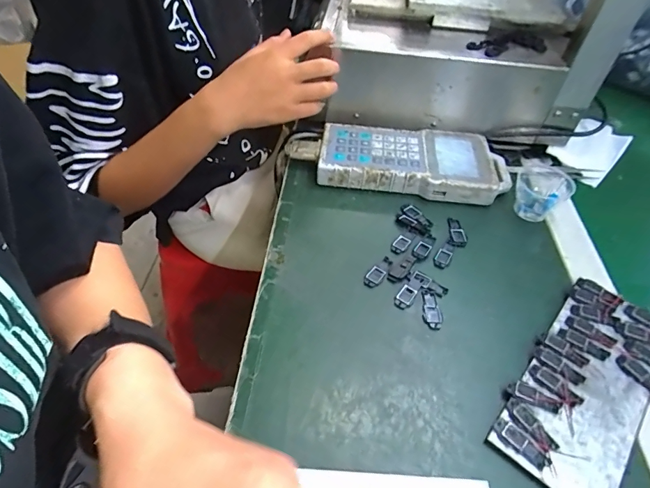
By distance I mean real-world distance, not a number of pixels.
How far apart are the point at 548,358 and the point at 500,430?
0.078 metres

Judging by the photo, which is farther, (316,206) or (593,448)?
(316,206)

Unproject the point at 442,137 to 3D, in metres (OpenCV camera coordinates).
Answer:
(0.147, -0.133, 0.512)

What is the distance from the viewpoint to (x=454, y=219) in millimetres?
452

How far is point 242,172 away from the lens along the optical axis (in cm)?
62.4

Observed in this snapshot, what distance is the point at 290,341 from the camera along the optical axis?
34.3cm

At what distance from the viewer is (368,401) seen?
0.312 m

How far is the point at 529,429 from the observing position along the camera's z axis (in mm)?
294

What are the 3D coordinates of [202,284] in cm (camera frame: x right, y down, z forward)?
(-22.1, 7.4, 74.0)

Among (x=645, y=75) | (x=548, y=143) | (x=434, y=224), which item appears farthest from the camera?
(x=645, y=75)

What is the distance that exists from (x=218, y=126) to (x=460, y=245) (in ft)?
0.957

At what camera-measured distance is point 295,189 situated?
1.572 feet

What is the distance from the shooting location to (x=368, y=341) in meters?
0.349

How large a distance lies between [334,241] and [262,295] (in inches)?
3.88

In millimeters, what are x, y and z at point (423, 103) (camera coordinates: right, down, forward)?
(122, -174, 509)

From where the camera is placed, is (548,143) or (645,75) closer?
(548,143)

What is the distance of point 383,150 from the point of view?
18.91 inches

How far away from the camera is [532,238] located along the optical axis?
443 millimetres

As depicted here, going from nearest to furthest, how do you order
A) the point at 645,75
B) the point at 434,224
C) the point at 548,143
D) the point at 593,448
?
the point at 593,448
the point at 434,224
the point at 548,143
the point at 645,75

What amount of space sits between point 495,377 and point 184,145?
1.334 ft

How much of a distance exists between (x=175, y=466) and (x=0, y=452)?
0.078 m

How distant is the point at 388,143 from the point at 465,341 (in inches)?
9.93

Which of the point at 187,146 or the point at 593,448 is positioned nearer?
the point at 593,448
